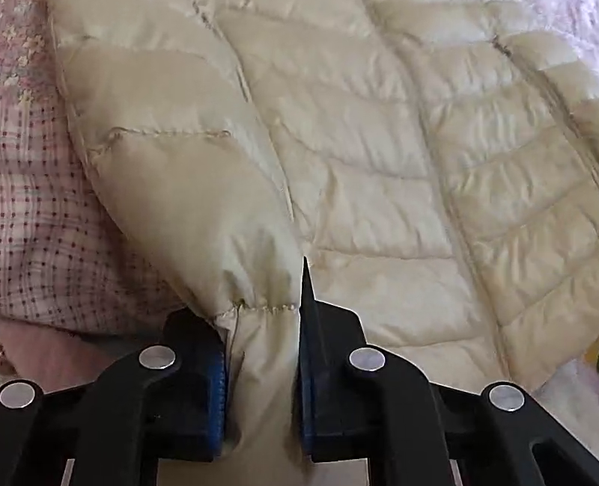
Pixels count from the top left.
Between the spot at pixel (100,28) and the spot at pixel (415,53), which is nearer the lens?
Options: the spot at pixel (100,28) | the spot at pixel (415,53)
the spot at pixel (100,28)

So how far away from us is the spot at pixel (40,155) in this picture?
Options: 0.338 m | 0.182 m
0.182 m

The spot at pixel (415,53) from the spot at pixel (462,124), distance?
Options: 0.058 m | 0.108 m
0.058 m

So how far away from us is the spot at pixel (384,106) in this picture?
Options: 0.080 m | 0.143 m | 0.464 m | 0.258 m
0.258 m

I need the depth offset of the spot at pixel (473,352) relative to the spot at pixel (127,17), please.
Options: 0.088 m | 0.134 m | 0.058 m
0.058 m

Can you tell how far the spot at pixel (462,124) is from the camera?
Options: 0.072 m | 0.037 m | 0.142 m | 0.279 m
0.279 m

